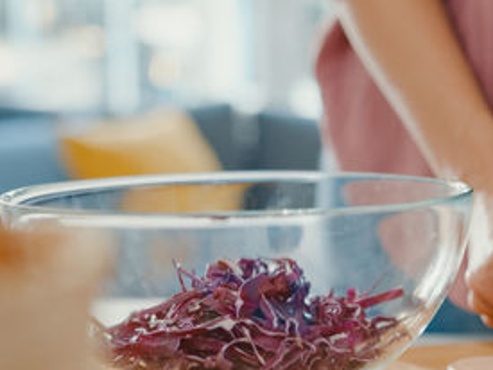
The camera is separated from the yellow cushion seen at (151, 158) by 305.9 centimetres.
